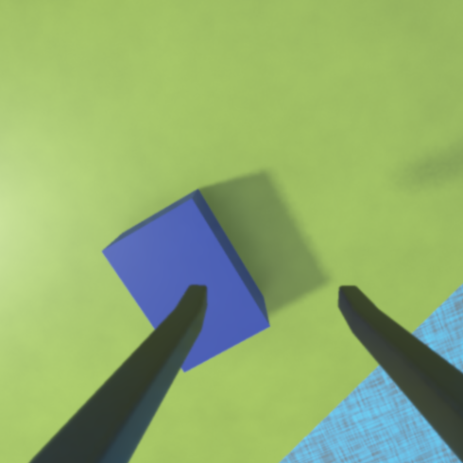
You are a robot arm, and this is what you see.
Q1. distance gripper fingertips→the block? Roughly is fine. Answer in a sentence.
A1. The block sits 9 cm from the gripper's fingertips.

Q2. Estimate the distance from the fingertips to the spot at [334, 408]. Roughly is fine. Answer in a sentence.
A2. The separation between the fingertips and the spot at [334, 408] measures 19 cm.

Q3. In the image from the wrist camera, what shift lines the gripper up on the spot at [349, 214]? Roughly is fine. Answer in a sentence.
A3. The horizontal and vertical correction to target the spot at [349, 214] is 6 cm to the right and 1 cm up.

Q4. How much approach distance remains between the fingertips and the spot at [349, 214]? Roughly is fine. Answer in a sentence.
A4. Projected onto the approach axis, the distance from the fingertips to the spot at [349, 214] comes to 12 cm.

